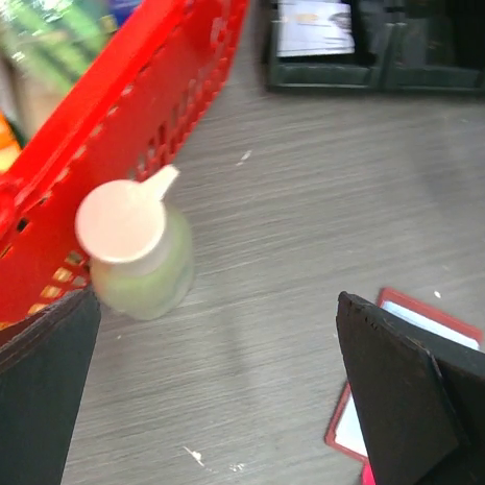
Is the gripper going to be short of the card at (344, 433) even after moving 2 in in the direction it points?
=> nope
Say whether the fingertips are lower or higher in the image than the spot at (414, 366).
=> higher
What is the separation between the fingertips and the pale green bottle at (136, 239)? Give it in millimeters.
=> 86 mm
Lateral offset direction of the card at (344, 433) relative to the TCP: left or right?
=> right
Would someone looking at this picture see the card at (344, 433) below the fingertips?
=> yep
